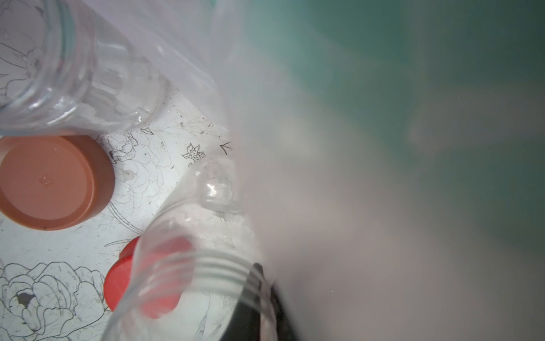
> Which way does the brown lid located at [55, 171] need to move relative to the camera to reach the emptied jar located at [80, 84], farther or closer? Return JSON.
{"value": "closer"}
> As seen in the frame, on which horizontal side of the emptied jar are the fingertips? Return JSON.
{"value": "right"}
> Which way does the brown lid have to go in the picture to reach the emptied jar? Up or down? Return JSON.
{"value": "up"}
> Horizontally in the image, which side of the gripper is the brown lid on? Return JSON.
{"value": "left"}
